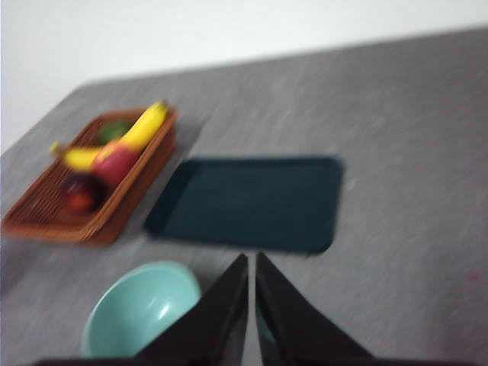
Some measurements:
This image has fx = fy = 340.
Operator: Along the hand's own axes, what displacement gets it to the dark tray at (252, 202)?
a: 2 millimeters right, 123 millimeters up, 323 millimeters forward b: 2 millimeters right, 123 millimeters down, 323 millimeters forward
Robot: b
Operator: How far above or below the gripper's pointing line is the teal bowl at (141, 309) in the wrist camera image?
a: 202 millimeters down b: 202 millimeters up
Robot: a
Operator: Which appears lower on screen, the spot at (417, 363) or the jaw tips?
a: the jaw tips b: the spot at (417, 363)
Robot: b
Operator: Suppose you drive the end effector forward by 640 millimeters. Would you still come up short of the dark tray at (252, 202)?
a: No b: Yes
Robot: a
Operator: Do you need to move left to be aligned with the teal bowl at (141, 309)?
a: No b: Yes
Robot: b
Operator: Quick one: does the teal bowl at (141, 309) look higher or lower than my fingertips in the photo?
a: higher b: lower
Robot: b
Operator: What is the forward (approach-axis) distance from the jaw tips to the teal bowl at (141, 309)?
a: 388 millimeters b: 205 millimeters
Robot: b
